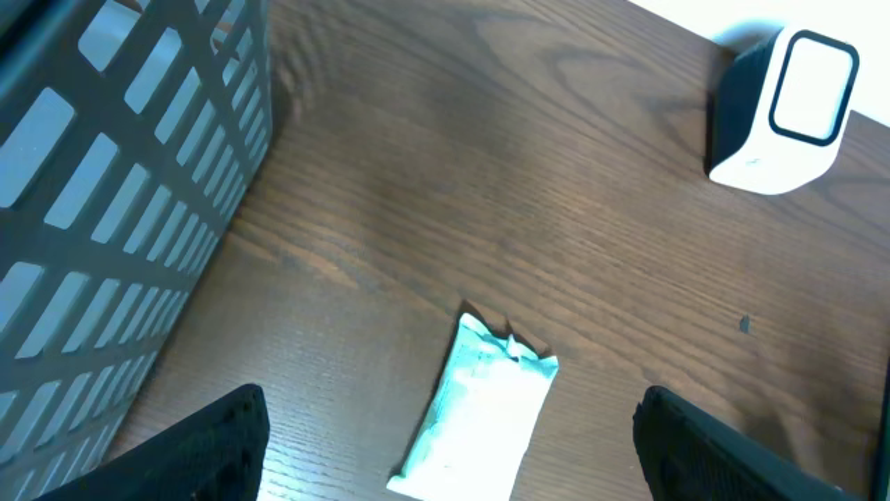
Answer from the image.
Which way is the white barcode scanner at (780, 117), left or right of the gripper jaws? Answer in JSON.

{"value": "right"}

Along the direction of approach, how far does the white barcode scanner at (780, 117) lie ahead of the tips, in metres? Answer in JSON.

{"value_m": 0.31}

